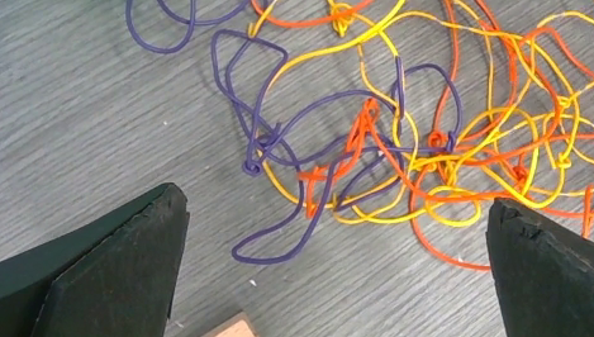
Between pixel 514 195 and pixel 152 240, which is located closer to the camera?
pixel 152 240

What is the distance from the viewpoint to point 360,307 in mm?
246

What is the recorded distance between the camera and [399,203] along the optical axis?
24.9cm

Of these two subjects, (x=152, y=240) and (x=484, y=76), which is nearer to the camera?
(x=152, y=240)

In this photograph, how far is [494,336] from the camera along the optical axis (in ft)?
0.825

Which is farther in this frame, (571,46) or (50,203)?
(571,46)

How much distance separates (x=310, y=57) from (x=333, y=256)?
91 millimetres

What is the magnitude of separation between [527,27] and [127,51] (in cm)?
18.8

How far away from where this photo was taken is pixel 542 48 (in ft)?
0.846

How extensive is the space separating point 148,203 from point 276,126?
115mm

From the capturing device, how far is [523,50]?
257mm

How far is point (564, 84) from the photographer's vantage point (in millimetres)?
258

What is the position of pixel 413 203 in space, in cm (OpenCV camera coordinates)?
(5.4, 1.6, 24.9)

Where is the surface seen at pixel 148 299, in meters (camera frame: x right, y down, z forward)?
(-0.033, 0.029, 0.127)

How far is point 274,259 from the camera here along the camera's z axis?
244 millimetres

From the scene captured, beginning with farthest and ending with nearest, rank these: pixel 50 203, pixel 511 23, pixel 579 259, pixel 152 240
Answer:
pixel 511 23 → pixel 50 203 → pixel 152 240 → pixel 579 259

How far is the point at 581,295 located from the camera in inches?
3.48

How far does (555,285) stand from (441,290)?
0.511 ft

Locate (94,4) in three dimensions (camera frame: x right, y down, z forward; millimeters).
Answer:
(-86, -71, 240)

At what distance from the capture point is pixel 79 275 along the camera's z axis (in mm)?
94

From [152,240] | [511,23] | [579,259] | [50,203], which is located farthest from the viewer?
[511,23]

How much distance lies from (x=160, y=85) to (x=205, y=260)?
7.8 cm

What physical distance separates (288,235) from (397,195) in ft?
0.172
